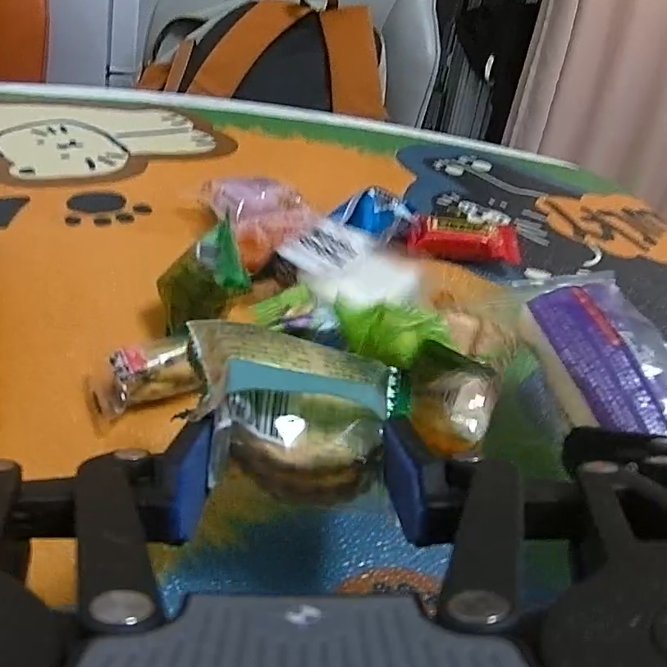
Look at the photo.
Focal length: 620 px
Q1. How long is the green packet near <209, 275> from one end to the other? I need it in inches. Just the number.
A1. 1.6

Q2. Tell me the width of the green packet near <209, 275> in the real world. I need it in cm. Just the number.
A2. 2.9

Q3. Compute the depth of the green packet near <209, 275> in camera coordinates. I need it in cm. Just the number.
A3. 24.5

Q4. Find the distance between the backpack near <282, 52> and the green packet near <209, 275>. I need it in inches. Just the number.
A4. 25.5

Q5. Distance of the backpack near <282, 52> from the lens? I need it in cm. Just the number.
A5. 80.9

